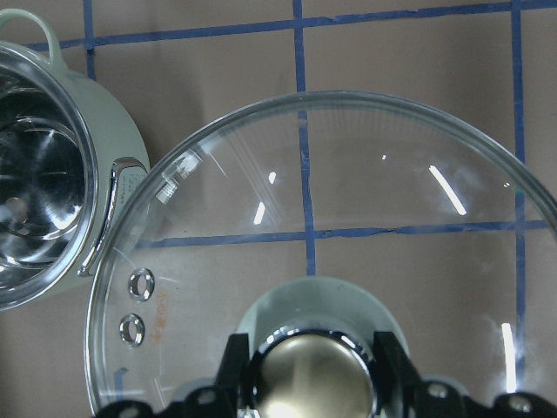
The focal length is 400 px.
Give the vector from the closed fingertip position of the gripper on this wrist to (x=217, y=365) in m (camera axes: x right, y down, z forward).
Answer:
(-0.077, 0.097, 0.239)

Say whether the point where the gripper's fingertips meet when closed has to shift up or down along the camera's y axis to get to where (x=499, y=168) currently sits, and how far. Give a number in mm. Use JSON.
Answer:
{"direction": "up", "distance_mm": 78}

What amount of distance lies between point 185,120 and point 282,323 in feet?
1.19

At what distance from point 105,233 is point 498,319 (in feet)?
1.40

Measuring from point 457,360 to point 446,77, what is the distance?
0.32 metres

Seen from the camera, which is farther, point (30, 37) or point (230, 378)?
point (30, 37)

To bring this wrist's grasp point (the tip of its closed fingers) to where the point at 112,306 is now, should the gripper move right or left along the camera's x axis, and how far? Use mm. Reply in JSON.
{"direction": "left", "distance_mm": 103}

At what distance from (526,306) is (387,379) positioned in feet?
1.32

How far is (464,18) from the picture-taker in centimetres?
43.3

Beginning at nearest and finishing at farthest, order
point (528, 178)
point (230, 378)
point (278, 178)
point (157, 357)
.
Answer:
point (230, 378), point (528, 178), point (157, 357), point (278, 178)

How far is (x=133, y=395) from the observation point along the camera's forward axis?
222mm

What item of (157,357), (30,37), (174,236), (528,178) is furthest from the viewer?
(30,37)

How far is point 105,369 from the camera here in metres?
0.21

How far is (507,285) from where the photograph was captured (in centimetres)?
45.3

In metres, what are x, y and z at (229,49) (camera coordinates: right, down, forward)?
(-0.061, -0.177, 0.452)

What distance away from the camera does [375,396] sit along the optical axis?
5.12 inches

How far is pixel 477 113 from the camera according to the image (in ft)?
1.45

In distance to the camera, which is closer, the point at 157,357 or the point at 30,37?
the point at 157,357

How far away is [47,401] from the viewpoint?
0.50 m

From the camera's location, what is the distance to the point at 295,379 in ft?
0.43

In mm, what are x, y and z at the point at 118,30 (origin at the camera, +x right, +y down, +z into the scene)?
(-188, -201, 458)

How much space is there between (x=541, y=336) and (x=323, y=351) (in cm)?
43.8

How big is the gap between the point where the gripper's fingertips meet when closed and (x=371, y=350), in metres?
0.03

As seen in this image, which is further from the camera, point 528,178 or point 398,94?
point 398,94

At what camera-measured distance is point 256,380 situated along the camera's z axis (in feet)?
0.44

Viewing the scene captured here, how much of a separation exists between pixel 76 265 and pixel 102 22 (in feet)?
0.93

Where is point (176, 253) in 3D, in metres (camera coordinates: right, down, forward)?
(-0.109, 0.048, 0.408)
